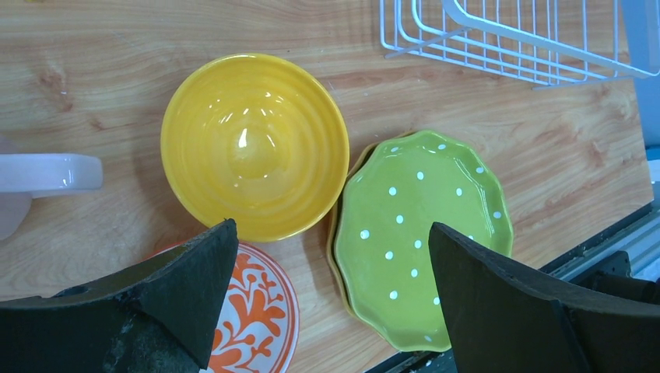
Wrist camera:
Do you know how far the fingertips are from the green plate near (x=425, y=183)?
[a] 13.4in [b] 7.4in
[b]
How far should I advance the hand so its fingertips are level with the yellow bowl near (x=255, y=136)?
[a] 4.2in [b] 8.7in
[a]
If the gripper were to line up with the yellow bowl, would it shift left or right?
[a] left [b] right
[a]
